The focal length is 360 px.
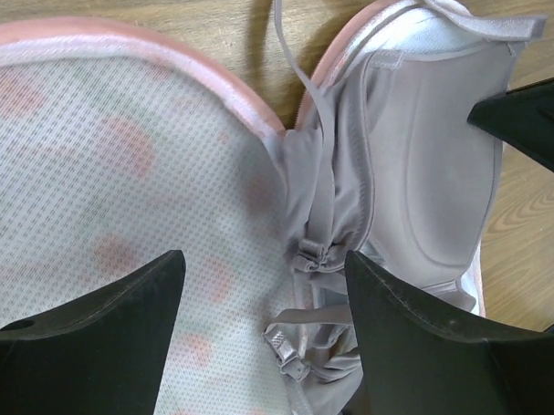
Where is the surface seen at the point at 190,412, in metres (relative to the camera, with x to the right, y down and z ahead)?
(-0.052, 0.124, 0.211)

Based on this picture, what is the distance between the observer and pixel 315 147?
6.41 inches

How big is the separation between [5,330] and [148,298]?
0.040m

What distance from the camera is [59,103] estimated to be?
14.0 cm

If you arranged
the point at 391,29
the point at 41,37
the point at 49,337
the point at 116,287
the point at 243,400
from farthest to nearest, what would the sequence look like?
the point at 243,400
the point at 391,29
the point at 41,37
the point at 116,287
the point at 49,337

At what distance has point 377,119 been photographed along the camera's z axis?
0.586ft

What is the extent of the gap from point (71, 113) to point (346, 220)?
0.430 ft

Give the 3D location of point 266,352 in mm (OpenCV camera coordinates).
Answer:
(-6, 89, 217)

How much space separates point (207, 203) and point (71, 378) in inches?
4.48

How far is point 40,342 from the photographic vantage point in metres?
0.061

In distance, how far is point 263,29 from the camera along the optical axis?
0.172m

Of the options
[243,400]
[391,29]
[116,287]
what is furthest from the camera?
[243,400]

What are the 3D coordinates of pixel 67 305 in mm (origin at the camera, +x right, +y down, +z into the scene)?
(-53, 25, 89)

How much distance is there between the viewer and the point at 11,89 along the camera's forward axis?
0.435 ft

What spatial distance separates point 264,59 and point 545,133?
160mm

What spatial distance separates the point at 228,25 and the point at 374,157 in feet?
0.309

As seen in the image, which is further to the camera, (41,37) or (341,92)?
(341,92)

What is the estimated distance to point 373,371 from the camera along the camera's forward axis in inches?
4.25

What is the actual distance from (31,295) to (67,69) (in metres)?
0.096

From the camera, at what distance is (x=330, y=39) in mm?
190

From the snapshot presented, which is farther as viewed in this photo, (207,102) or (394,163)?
(394,163)

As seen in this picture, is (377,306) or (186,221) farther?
(186,221)

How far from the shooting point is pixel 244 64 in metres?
0.172
